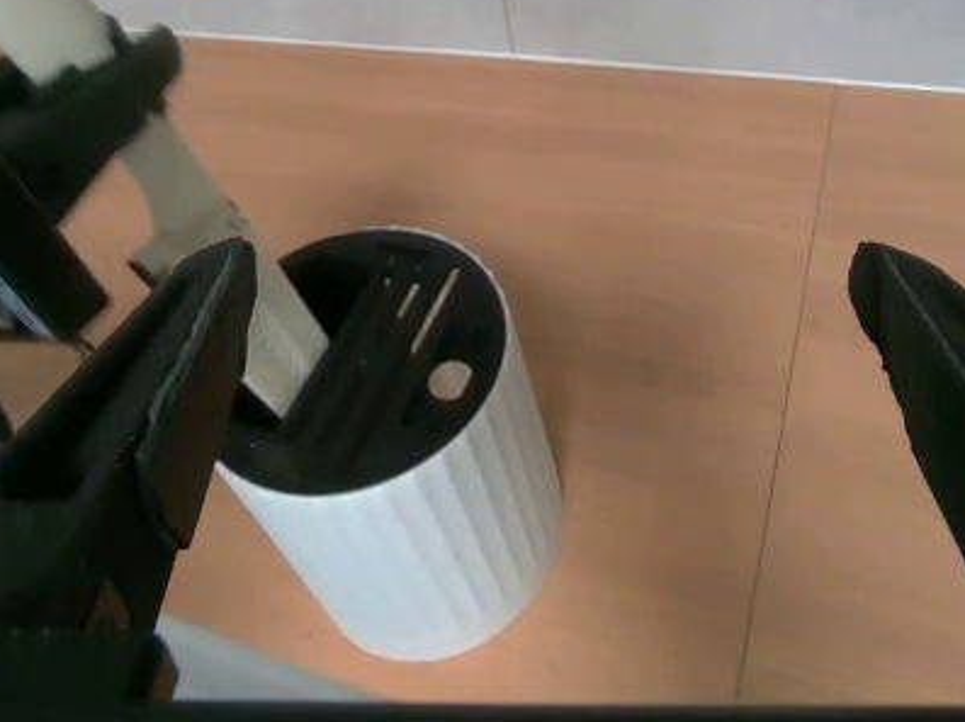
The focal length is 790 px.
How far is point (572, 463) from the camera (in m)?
0.530
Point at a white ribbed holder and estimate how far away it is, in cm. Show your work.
Position in the image: (419, 553)
Edge pixels: (309, 586), (539, 419)
Span in pixels = sqrt((539 - 309)**2 + (586 - 419)**2) = 284 px
True span ~ 14.0 cm
Distance from the camera = focal length * true span / span in pixels = 790 * 14.0 / 284 = 38.9 cm
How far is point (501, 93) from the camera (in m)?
0.787
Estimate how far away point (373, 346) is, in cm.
36.8
